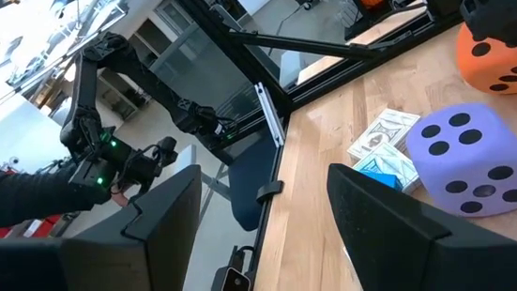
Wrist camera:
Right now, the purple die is 0.24 meters from the gripper tips.
